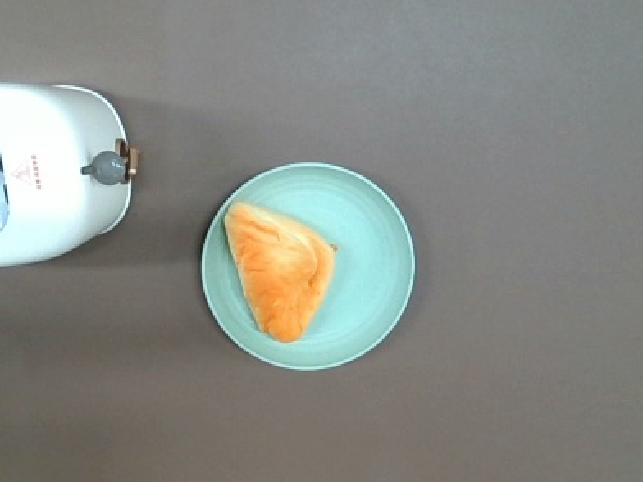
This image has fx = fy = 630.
Using depth, how far is the plate located at 328,197 from the toaster located at 45,187?
261mm

Does the plate or the toaster sit farther from the camera?
the plate

I'm wondering whether the plate is less wide than 500mm. Write 1 for yes and 0 for no.
1

